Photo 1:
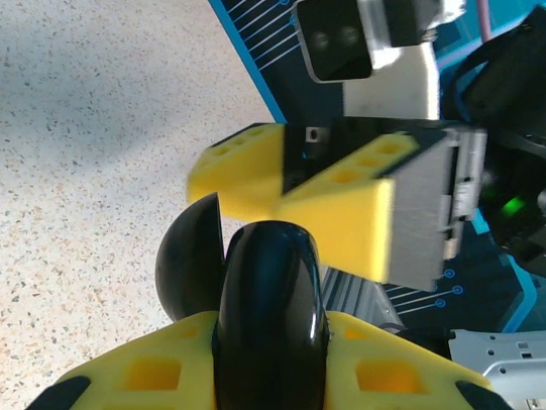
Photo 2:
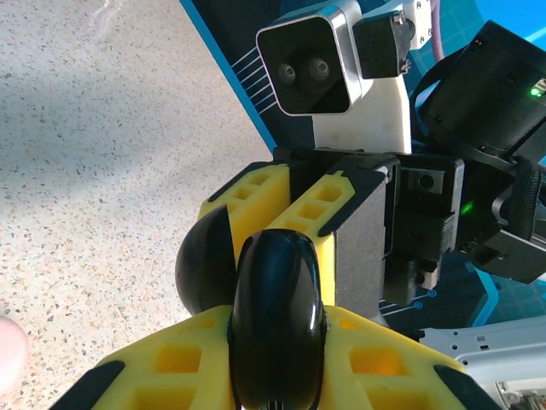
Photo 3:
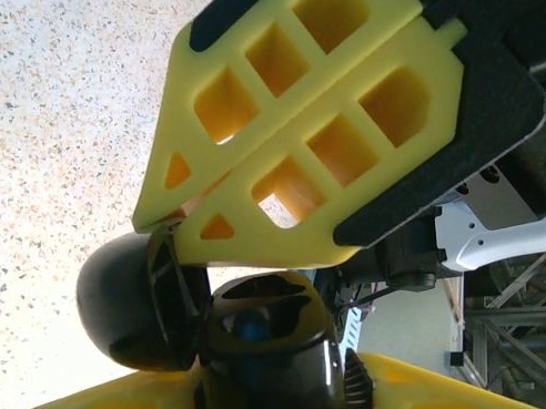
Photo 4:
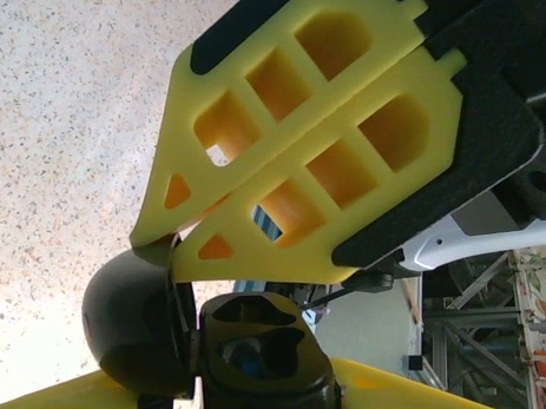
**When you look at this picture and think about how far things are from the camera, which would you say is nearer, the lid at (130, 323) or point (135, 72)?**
lid at (130, 323)

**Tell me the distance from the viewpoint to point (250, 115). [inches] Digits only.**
3.1

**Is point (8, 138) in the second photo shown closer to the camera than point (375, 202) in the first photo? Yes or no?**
No.

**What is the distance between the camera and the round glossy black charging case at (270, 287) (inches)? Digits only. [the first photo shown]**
2.7

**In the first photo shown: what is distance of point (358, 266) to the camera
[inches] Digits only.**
5.0

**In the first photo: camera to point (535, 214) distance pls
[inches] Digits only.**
8.9

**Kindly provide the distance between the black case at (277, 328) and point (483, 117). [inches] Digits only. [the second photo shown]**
6.6

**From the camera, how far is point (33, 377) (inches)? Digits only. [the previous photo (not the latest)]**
9.7

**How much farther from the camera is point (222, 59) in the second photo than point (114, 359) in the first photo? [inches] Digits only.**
23.6

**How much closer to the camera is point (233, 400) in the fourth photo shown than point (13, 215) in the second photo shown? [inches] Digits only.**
7.0

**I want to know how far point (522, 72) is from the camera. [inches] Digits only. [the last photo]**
3.0

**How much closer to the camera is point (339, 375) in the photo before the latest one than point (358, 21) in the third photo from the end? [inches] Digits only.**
2.3

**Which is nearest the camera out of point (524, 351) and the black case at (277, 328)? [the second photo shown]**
black case at (277, 328)

